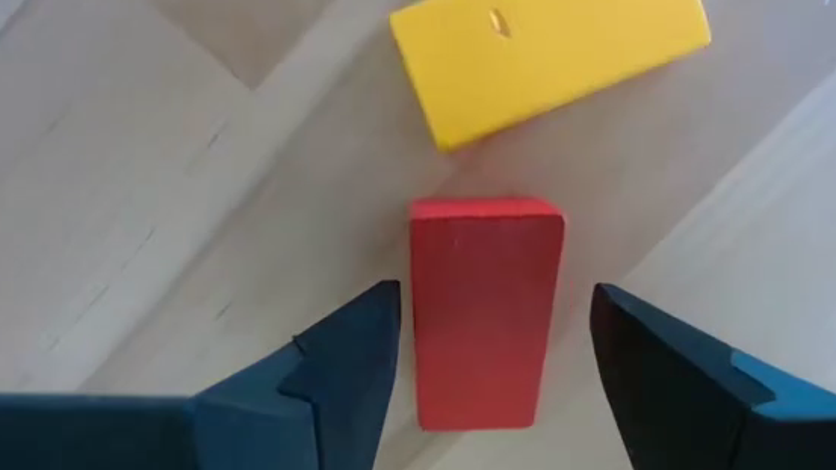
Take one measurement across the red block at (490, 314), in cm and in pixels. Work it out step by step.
Real size ≈ 2.7 cm
Endpoints: (413, 314), (551, 314)
Size in pixels = 551 - 413 = 138 px
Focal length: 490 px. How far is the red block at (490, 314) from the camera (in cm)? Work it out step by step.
Distance from the camera = focal length * real size / size in pixels = 490 * 2.7 / 138 = 9.6 cm
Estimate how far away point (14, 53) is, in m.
0.100
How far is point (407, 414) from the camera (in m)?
0.119
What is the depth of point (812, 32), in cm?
11.3
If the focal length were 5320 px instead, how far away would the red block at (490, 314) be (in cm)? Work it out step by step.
Distance from the camera = focal length * real size / size in pixels = 5320 * 2.7 / 138 = 104.1 cm
